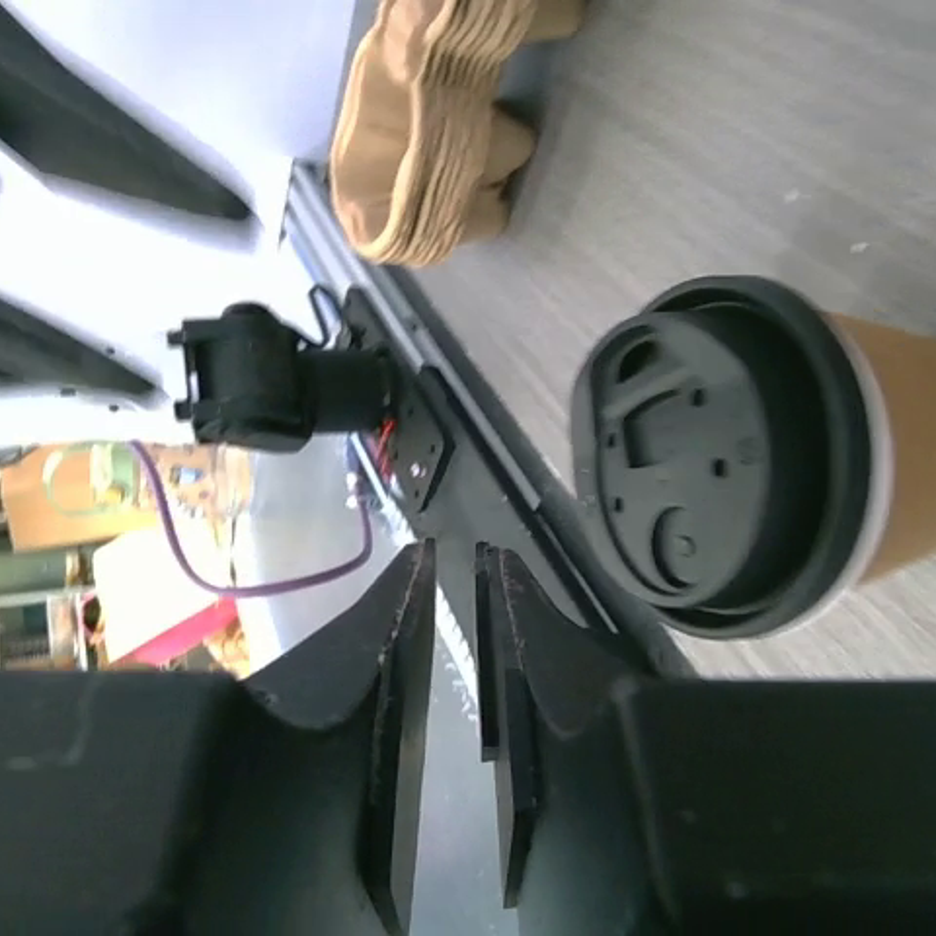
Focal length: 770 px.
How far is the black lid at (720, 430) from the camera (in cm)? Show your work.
Actual span ~ 8.4 cm
Edges: (709, 280), (735, 636)
Span in pixels = sqrt((735 - 709)**2 + (636 - 280)**2) = 357 px
Distance = focal length * actual span / span in pixels = 770 * 8.4 / 357 = 18.1 cm
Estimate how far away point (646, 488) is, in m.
0.190
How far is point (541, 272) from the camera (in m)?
0.403
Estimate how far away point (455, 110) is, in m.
0.355
